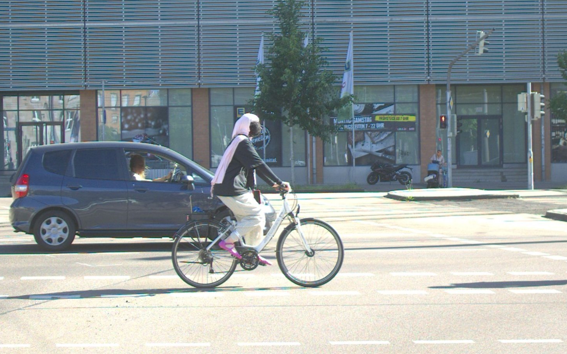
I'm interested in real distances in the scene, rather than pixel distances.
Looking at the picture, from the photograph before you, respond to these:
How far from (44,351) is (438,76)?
176 ft

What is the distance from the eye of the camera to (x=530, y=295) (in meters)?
13.5

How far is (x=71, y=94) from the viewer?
215 ft

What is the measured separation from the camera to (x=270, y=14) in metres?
62.4

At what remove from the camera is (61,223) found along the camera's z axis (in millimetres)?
18406

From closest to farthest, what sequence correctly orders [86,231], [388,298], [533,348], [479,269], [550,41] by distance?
1. [533,348]
2. [388,298]
3. [479,269]
4. [86,231]
5. [550,41]

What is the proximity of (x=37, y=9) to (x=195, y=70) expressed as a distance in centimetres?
801

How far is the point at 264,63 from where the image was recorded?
62466mm

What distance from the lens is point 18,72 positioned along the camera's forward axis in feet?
206

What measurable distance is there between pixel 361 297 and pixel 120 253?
5.61 m

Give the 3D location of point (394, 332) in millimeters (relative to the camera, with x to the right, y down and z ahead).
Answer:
(912, 1270, 10977)

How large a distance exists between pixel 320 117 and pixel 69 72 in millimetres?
14344

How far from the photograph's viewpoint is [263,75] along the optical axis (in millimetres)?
62454

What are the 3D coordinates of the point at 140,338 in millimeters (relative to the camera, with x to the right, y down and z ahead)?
(-1123, 1262, 10484)

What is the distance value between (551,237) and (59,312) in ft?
36.5

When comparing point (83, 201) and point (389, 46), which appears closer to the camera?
point (83, 201)

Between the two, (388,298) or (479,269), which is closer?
(388,298)

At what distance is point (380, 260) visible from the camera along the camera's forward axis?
17.1 metres

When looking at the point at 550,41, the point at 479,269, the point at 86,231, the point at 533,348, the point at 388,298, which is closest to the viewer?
the point at 533,348

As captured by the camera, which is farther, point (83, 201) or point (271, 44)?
point (271, 44)

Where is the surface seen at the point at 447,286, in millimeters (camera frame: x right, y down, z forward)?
(1751, 1157, 14254)

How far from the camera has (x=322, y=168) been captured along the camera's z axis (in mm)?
63078

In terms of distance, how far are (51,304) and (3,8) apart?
171 feet
